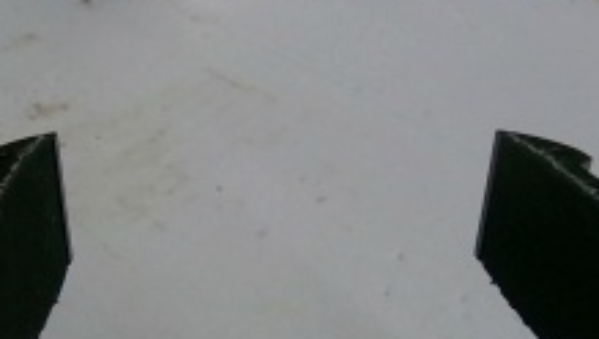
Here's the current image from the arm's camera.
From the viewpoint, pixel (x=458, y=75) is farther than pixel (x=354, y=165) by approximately 6.4 centimetres.
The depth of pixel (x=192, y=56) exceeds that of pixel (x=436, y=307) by 11.3 centimetres.
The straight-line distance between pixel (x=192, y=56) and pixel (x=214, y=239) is 13.9 centimetres.
